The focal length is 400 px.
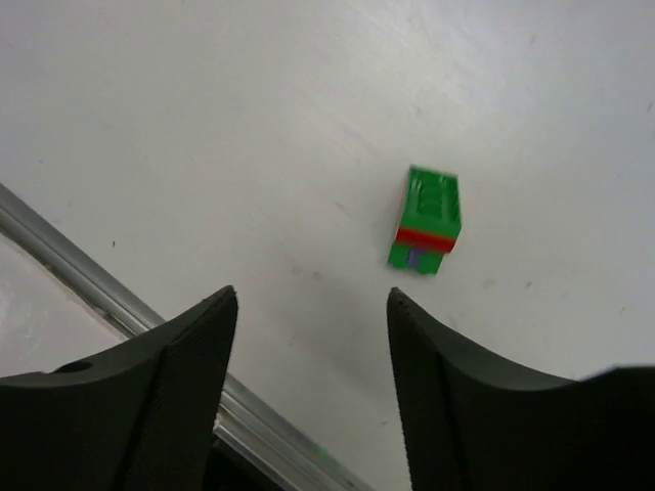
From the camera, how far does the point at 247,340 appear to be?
0.31 meters

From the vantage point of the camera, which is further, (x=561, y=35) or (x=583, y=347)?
(x=583, y=347)

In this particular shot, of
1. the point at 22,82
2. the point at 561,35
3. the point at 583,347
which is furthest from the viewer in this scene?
the point at 22,82

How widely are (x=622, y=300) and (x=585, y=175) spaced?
8.7cm

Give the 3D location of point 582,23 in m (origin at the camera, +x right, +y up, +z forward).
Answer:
(0.154, 0.138, 0.240)

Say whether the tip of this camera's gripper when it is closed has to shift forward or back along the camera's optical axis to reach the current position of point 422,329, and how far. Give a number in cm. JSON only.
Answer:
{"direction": "back", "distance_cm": 4.8}

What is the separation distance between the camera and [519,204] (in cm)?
26.2

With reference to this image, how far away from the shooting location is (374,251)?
28.1 centimetres

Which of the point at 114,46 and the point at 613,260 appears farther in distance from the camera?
the point at 114,46

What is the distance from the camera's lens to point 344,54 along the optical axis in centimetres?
26.2

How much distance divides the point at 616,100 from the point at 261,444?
1.147 feet

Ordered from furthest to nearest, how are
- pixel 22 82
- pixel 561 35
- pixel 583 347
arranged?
pixel 22 82, pixel 583 347, pixel 561 35

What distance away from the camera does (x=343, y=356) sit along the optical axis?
297mm

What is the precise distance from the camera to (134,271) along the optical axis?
0.31 metres

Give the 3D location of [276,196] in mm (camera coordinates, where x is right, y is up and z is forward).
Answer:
(-36, 39, 284)

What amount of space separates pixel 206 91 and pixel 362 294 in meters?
0.18

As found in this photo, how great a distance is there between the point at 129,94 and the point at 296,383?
246mm

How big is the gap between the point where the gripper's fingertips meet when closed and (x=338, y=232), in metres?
0.14

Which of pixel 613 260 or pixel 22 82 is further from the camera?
pixel 22 82

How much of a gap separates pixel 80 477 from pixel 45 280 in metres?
0.32

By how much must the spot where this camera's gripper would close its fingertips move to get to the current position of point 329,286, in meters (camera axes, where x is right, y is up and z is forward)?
(0.007, -0.009, 0.140)

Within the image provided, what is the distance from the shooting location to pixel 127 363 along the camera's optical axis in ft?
0.26

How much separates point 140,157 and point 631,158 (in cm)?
33.1

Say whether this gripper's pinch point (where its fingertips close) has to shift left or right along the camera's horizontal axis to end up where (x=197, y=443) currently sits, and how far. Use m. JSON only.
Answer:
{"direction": "left", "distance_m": 0.028}

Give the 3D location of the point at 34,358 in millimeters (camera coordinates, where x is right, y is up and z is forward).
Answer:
(-247, -90, 334)

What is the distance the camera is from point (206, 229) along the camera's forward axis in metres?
0.30

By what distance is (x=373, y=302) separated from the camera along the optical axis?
0.941 ft
